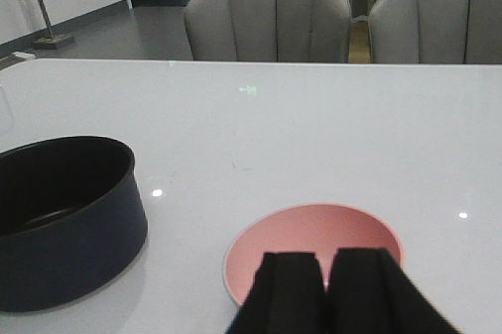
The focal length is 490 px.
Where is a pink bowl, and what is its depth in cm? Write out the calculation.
Location: (320, 229)
Opposite edges: (224, 265), (389, 228)
Span in pixels = sqrt((389 - 224)**2 + (265 - 228)**2) = 169 px
Actual span ~ 13.6 cm
Depth = focal length * actual span / span in pixels = 490 * 13.6 / 169 = 39.4 cm
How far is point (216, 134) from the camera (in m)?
0.702
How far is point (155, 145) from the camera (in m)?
0.685
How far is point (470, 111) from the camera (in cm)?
70.2
